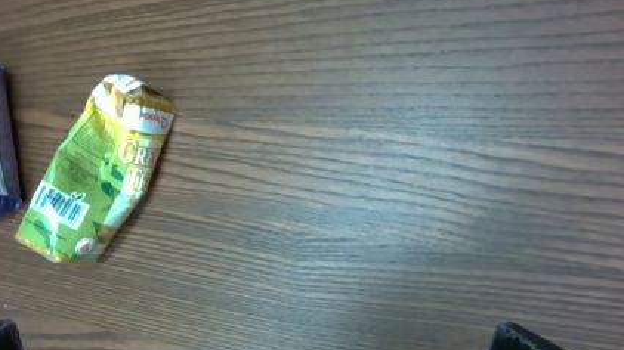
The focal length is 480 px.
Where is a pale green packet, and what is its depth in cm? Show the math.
Location: (90, 189)
Endpoints: (49, 257), (150, 88)
Size in the image = sqrt((150 - 49)^2 + (257 - 88)^2) = 197 px
Real size ≈ 12.9 cm
Depth = focal length * real size / size in the image = 480 * 12.9 / 197 = 31.4 cm
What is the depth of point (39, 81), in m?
0.402
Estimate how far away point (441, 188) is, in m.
0.304
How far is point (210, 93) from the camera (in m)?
0.357
